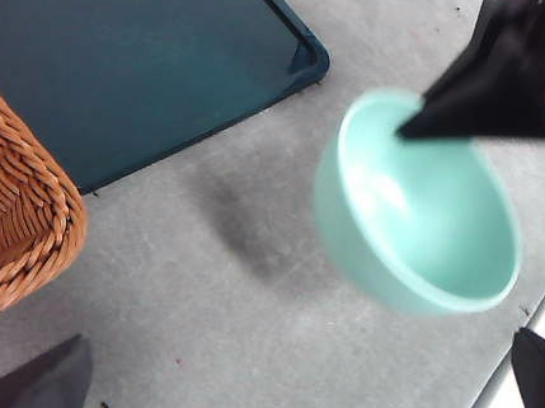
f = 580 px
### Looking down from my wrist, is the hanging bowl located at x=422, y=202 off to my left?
No

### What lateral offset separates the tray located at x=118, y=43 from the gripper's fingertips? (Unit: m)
0.130 metres left

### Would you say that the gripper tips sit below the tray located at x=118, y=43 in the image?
Yes

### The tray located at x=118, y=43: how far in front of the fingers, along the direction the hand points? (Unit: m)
Around 0.313 metres

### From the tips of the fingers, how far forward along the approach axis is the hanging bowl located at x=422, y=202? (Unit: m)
Around 0.244 metres

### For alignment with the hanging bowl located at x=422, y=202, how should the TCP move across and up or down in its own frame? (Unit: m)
0.075 metres right, 0.055 metres down

